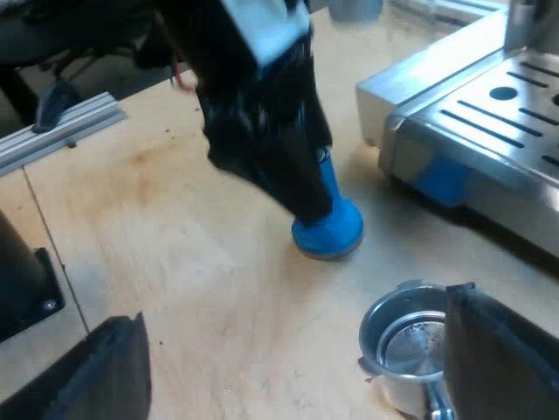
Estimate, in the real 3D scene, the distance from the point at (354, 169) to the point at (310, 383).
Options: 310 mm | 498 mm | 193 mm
193 mm
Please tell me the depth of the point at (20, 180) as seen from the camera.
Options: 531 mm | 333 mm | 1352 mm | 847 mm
531 mm
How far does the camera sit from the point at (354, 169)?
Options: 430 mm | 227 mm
430 mm
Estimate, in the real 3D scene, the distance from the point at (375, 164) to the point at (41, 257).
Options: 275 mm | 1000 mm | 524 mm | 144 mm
275 mm
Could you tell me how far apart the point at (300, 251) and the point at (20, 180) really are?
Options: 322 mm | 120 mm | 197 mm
322 mm
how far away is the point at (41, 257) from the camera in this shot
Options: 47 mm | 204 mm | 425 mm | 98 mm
425 mm
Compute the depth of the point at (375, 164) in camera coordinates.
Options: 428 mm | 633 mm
428 mm
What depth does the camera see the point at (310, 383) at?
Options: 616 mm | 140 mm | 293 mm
293 mm
